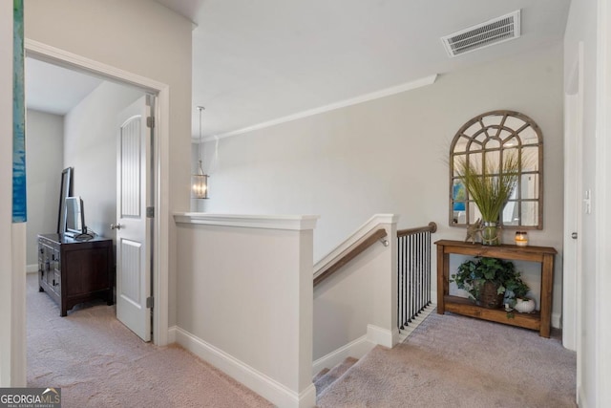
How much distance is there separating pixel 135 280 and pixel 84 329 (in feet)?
2.31

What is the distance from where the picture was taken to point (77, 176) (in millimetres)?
4207

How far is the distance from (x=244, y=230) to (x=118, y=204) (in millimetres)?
1630

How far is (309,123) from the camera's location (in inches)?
179

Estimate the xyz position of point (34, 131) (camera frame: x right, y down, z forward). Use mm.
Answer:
(-4204, -1127, 4535)

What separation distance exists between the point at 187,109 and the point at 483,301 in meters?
3.14

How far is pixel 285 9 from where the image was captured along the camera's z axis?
7.15ft

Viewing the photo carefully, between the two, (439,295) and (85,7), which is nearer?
(85,7)

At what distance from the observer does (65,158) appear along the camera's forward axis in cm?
471

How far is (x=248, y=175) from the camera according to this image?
218 inches

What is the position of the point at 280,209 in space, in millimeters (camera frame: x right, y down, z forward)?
(-431, 97, 4969)

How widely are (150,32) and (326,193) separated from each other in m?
2.85

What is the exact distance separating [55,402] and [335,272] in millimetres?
1960

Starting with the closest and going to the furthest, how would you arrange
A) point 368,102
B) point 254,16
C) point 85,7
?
1. point 85,7
2. point 254,16
3. point 368,102

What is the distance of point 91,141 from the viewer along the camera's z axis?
3.85 metres

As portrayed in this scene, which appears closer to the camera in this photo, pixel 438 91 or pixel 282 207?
pixel 438 91

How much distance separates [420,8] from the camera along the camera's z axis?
2174 mm

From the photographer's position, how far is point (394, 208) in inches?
141

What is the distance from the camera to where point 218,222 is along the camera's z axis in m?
1.97

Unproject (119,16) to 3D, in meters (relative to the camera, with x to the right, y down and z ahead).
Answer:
(-1.28, -1.29, 2.01)

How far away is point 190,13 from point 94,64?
84cm

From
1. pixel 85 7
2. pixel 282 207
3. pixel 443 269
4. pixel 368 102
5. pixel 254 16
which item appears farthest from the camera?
pixel 282 207

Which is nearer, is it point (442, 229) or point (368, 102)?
point (442, 229)
